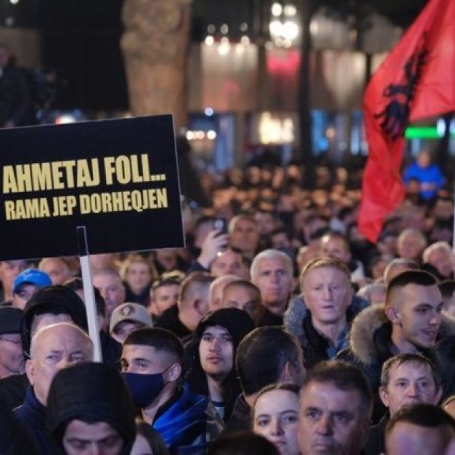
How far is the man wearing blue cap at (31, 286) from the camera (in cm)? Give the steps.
Opposite edges: (12, 304), (48, 274)
Physical span ≈ 29.9 cm
Span in pixels = √((48 − 12)² + (304 − 274)²) = 47 px
Focal length ≈ 1840 px
Depth = focal length × physical span ÷ span in pixels = 1840 × 29.9 ÷ 47 = 1170.6 cm
